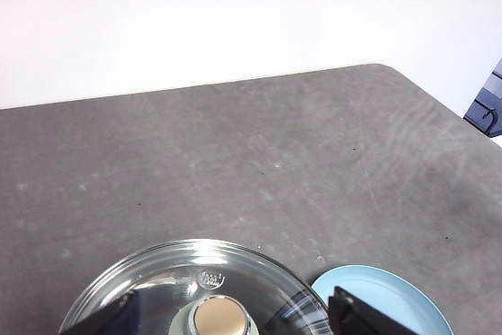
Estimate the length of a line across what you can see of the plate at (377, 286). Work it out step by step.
Physical size: about 17.0 cm
Opposite edges: (323, 275), (447, 321)
Size in pixels = sqrt((447 - 323)^2 + (321 - 275)^2) = 132 px
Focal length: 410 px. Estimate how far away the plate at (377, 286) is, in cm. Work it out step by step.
Distance = focal length * physical size / size in pixels = 410 * 17.0 / 132 = 52.8 cm
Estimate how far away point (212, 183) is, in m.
0.681
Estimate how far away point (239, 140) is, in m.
0.778
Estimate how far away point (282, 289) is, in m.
0.409
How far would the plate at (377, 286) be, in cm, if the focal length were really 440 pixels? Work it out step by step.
Distance = focal length * physical size / size in pixels = 440 * 17.0 / 132 = 56.7 cm
